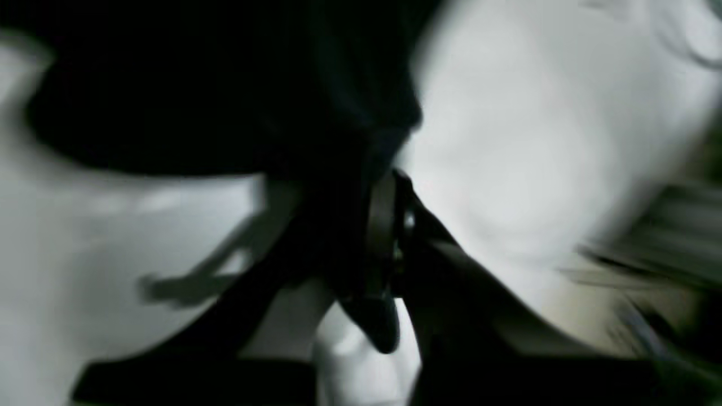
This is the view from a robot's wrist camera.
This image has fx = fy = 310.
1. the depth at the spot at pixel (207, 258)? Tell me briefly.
Somewhere near 16.1 cm.
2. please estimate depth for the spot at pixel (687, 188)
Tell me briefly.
The camera is 23.5 cm from the spot at pixel (687, 188).
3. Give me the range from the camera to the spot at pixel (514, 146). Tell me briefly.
The spot at pixel (514, 146) sits about 19.6 cm away.
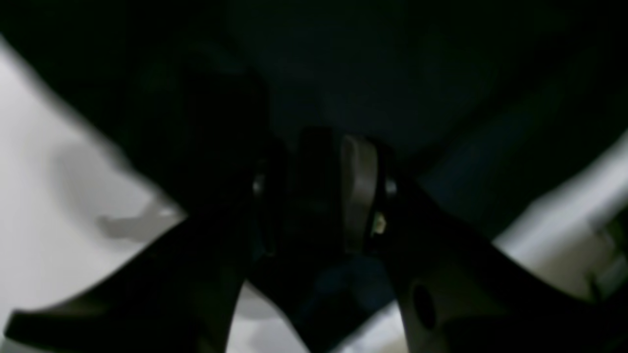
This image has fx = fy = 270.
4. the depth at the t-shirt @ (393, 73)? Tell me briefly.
Somewhere near 13.6 cm.
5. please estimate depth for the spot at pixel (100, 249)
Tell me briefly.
The camera is 17.4 cm from the spot at pixel (100, 249).
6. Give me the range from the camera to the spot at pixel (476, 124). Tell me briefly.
The spot at pixel (476, 124) sits about 14.6 cm away.
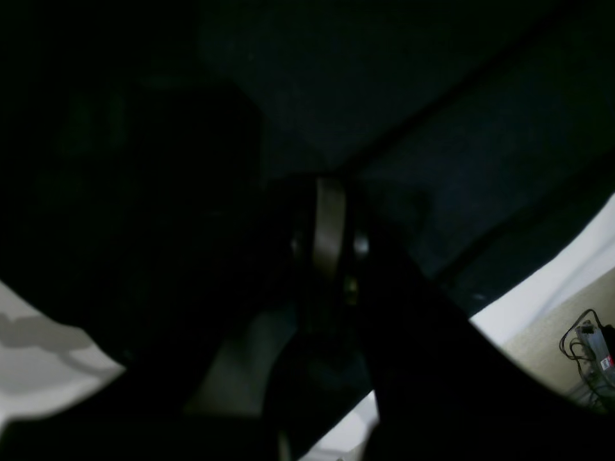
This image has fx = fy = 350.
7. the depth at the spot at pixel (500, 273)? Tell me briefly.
Somewhere near 12.6 cm.
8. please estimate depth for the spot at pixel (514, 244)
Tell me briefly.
The camera is 12.4 cm from the spot at pixel (514, 244).
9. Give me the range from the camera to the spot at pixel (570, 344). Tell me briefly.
The spot at pixel (570, 344) sits about 133.6 cm away.
